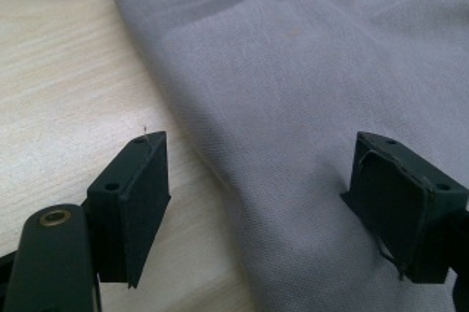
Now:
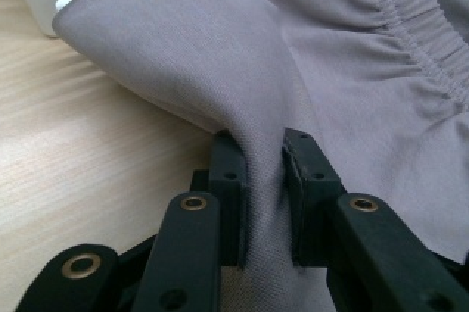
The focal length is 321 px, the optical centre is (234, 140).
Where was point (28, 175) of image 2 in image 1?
hidden
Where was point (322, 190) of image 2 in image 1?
on the gripper
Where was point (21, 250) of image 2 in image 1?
hidden
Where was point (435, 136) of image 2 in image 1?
out of view
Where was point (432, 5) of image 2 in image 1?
out of view
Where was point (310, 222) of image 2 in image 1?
on the gripper
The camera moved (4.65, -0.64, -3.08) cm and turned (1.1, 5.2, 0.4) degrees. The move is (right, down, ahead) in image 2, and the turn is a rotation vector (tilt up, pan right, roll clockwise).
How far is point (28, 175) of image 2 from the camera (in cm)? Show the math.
Same point in image 1: hidden, so can't triangulate
Depth: about 14.4 cm
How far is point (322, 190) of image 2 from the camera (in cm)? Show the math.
Same point in image 1: it moves with the camera, so can't triangulate
Depth: about 7.6 cm
